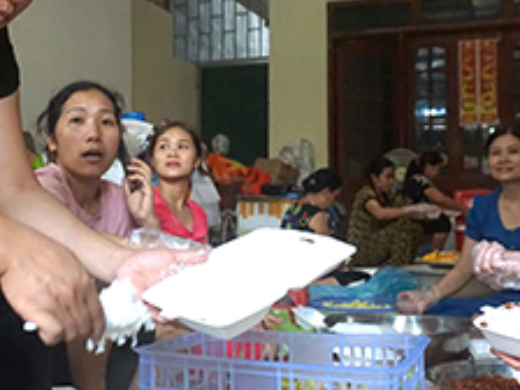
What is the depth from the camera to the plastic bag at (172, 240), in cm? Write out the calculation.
Opposite edges: (126, 236), (208, 247)
Real span across the line of sight ≈ 20.0 cm
Span in the image = √((208 − 126)² + (247 − 236)²) = 83 px
Focal length ≈ 750 px
Distance from the camera = focal length × real span / span in the image = 750 × 20.0 / 83 = 180.7 cm
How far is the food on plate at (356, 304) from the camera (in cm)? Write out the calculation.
Opposite edges: (320, 303), (392, 304)
Real span across the line of sight ≈ 27.2 cm
Span in the image = √((392 − 320)² + (304 − 303)²) = 72 px
Distance from the camera = focal length × real span / span in the image = 750 × 27.2 / 72 = 283.3 cm
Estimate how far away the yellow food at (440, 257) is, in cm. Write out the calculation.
Opposite edges: (420, 258), (459, 258)
Real span across the line of sight ≈ 23.0 cm
Span in the image = 459 − 420 = 39 px
Distance from the camera = focal length × real span / span in the image = 750 × 23.0 / 39 = 442.3 cm
